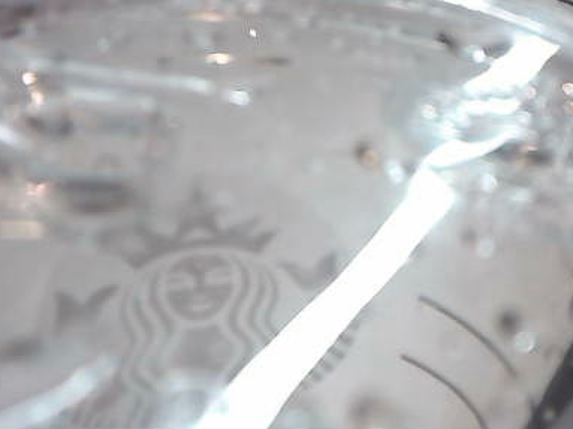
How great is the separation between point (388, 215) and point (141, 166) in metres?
0.093

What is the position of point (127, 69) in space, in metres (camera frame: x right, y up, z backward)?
(-0.072, 0.066, -0.321)

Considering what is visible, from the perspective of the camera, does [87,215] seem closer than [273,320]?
No

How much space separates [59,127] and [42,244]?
7.4 centimetres

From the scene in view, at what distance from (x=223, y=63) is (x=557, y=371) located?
217 millimetres

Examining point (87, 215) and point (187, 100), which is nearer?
point (87, 215)

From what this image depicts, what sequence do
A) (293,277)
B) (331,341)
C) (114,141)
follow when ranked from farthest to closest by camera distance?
(114,141)
(293,277)
(331,341)

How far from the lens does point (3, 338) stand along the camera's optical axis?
0.601 feet

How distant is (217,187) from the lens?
24.8 cm

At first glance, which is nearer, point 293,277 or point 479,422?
point 479,422

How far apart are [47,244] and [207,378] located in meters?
0.077

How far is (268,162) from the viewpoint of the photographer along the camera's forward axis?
0.265 m

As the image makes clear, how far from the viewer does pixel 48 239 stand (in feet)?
0.719

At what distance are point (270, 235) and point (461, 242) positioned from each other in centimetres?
6.5

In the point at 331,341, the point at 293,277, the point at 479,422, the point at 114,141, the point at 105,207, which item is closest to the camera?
the point at 479,422

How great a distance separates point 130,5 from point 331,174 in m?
0.182

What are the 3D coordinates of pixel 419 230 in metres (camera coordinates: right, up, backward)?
(0.046, -0.006, -0.232)

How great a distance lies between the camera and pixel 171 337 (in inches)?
7.30

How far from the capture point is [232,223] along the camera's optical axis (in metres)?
0.231

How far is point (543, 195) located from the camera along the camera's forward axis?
0.247 m

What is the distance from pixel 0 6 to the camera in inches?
14.58

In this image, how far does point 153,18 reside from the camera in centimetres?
36.7

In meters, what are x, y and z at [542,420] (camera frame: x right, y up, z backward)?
(0.063, -0.051, -0.161)
